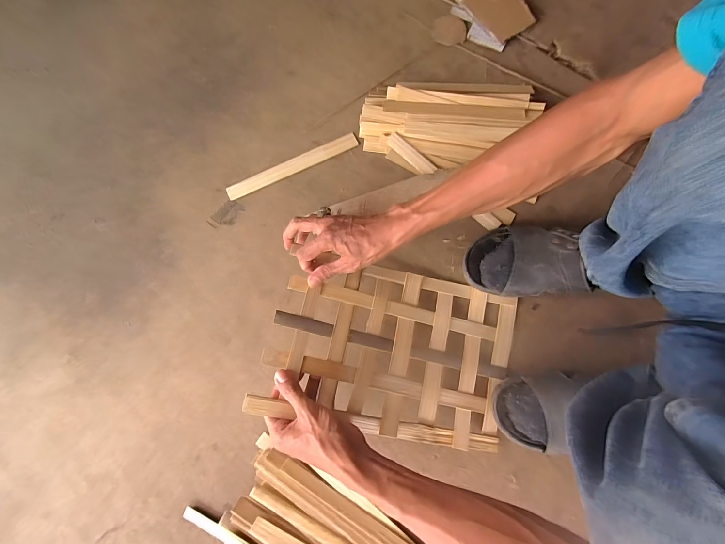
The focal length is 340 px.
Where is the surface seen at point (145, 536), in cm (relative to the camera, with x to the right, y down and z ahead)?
(-29.3, 35.7, 46.5)

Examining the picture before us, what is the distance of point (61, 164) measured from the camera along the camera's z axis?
575mm

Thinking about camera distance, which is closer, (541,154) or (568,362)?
(541,154)

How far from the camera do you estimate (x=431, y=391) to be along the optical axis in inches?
18.72

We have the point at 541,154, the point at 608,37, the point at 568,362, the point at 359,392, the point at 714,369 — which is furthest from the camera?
the point at 608,37

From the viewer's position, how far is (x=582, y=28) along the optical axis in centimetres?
60.5

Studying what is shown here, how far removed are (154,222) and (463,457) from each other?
59.4 cm

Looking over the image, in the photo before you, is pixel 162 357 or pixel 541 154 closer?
pixel 541 154

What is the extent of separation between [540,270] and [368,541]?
0.43 meters

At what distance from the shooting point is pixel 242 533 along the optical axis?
1.476ft

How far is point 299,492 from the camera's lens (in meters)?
0.46

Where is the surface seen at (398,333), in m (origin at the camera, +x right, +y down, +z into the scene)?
(0.050, 0.087, 0.487)

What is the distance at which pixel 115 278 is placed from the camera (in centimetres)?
53.3

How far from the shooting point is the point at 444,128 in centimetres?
55.8

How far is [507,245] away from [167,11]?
29.51 inches

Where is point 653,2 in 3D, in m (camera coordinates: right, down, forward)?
(0.514, -0.477, 0.609)

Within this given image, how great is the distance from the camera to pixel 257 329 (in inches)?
20.32

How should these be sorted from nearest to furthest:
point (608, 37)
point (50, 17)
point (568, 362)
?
point (568, 362) → point (608, 37) → point (50, 17)

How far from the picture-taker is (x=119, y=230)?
1.818 feet

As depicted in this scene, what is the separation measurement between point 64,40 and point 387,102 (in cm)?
62.4

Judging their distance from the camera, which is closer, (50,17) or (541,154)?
(541,154)

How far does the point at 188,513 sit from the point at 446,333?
428 mm

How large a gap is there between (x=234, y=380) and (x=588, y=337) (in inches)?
20.77
